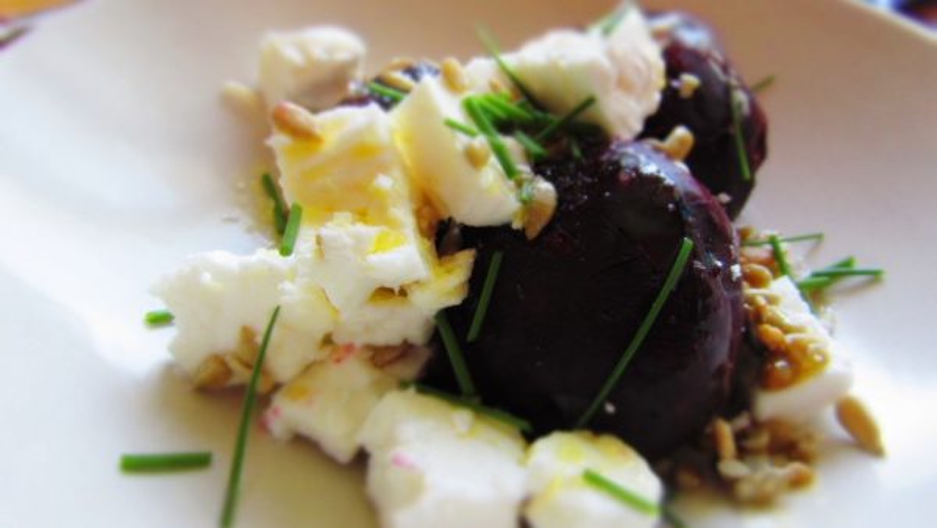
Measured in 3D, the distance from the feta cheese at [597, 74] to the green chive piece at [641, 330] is 5.6 centimeters.
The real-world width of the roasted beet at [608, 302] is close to 4.7 centimeters.
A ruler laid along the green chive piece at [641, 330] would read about 3.4 centimeters.
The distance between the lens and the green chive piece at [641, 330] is 21.0 centimeters.
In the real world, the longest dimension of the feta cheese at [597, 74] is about 3.4 centimeters.
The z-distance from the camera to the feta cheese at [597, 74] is 24.5 centimeters.
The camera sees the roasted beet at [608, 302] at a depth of 21.3 centimeters.
